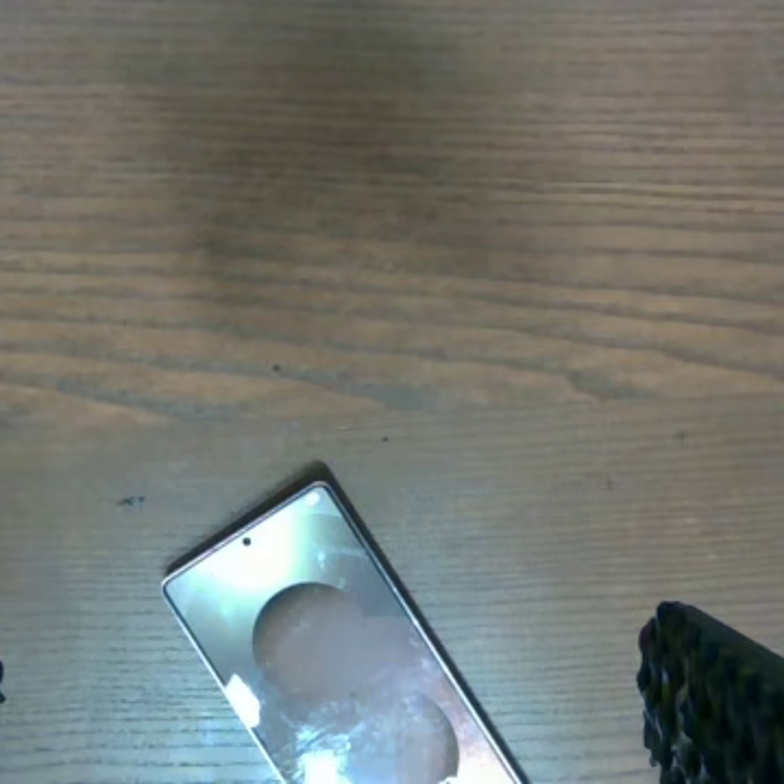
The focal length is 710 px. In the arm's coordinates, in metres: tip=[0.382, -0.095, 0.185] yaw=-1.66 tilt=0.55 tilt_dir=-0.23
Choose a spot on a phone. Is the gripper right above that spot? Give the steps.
Phone: at (343, 687)
Spot straight below the gripper: (297, 521)
Offset right in the picture ≈ 0.019 m
Offset up in the picture ≈ -0.065 m
Picture right, in the arm's axes = (cos(yaw), sin(yaw)) = (cos(-1.66), sin(-1.66)) = (-0.089, -0.996)
Picture up, in the arm's axes = (-sin(yaw), cos(yaw)) = (0.996, -0.089)
Move = offset right × picture right + offset up × picture up = 0.019 × (-0.089, -0.996) + (-0.065) × (0.996, -0.089) = (-0.066, -0.013) m
Goal = tip + move = (0.382, -0.095) + (-0.066, -0.013) = (0.316, -0.108) m
Length of the move = √((-0.066)² + (-0.013)²) = 0.067 m
Lined up (within 0.02 m)? 0.067 ≥ 0.02, so no
